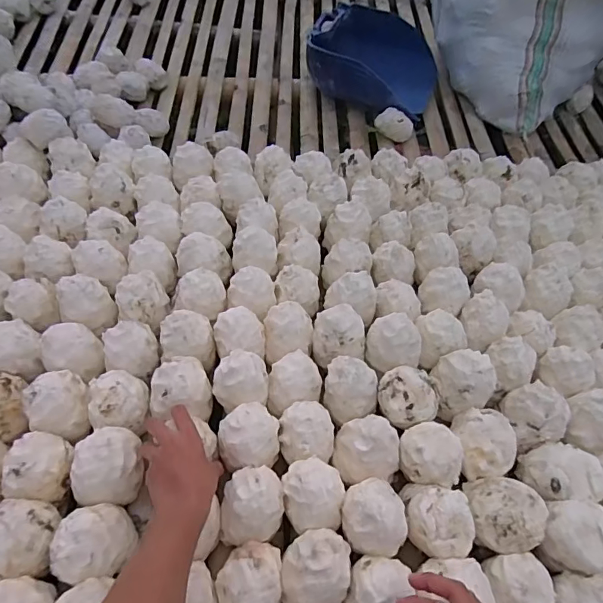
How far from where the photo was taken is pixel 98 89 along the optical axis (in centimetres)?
105.1

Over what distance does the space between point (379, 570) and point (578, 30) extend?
1160mm

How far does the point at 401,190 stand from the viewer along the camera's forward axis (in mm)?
924

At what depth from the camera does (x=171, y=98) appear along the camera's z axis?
116.5 centimetres

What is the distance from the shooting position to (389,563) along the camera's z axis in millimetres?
528

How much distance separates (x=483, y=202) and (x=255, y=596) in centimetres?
80.9

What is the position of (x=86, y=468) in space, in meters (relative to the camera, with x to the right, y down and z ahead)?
(-0.270, 0.209, 0.572)

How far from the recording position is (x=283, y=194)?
0.895 m

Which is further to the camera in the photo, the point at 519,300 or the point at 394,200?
the point at 394,200

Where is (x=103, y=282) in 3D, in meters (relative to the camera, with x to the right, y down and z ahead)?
(-0.335, -0.033, 0.772)

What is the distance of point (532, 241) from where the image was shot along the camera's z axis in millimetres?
898

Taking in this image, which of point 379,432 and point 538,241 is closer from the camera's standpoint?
point 379,432

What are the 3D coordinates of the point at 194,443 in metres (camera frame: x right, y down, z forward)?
(-0.133, 0.176, 0.570)

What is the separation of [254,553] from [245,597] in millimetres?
47

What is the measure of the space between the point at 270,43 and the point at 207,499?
4.079ft

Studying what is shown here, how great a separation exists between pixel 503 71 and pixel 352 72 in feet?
1.183

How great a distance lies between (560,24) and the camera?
3.306 feet

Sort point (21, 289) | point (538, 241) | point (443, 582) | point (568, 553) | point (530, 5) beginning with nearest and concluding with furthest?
point (443, 582)
point (568, 553)
point (21, 289)
point (538, 241)
point (530, 5)

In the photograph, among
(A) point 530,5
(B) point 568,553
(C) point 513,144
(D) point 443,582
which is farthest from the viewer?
(C) point 513,144

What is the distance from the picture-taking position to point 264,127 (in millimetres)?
1118

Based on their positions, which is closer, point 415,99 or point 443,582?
point 443,582

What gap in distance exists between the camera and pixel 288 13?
1.398m

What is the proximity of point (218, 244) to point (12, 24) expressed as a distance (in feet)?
3.005
